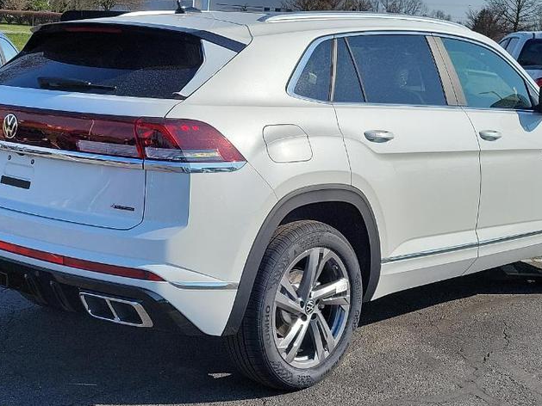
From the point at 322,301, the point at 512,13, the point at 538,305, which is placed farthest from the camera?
the point at 512,13

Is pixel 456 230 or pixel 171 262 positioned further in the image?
pixel 456 230

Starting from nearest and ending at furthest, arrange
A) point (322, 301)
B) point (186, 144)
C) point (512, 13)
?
point (186, 144) → point (322, 301) → point (512, 13)

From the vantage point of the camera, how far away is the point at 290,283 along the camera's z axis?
4.22 m

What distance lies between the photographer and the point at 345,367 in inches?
183

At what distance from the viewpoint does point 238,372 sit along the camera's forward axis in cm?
450

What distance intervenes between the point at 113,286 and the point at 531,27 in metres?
48.4

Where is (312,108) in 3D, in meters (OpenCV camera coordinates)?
(0.19, -0.44, 4.19)

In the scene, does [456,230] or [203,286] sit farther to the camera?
[456,230]

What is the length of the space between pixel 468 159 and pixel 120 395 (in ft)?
7.53

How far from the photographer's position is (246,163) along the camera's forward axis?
379 centimetres

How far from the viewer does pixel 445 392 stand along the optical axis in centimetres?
437

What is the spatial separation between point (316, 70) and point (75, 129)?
1239 millimetres

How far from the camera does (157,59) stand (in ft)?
13.2

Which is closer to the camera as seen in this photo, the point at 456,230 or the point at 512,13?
the point at 456,230

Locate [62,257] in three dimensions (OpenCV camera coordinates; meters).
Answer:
(-0.87, 0.23, 3.78)

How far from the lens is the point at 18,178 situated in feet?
13.2

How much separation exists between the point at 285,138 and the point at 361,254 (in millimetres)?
921

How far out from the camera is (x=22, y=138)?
13.1 ft

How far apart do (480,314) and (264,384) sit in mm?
2072

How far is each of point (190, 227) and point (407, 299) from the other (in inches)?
107

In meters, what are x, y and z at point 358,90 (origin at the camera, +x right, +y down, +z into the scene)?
(0.44, -0.56, 4.55)

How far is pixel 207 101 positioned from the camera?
3.80 metres
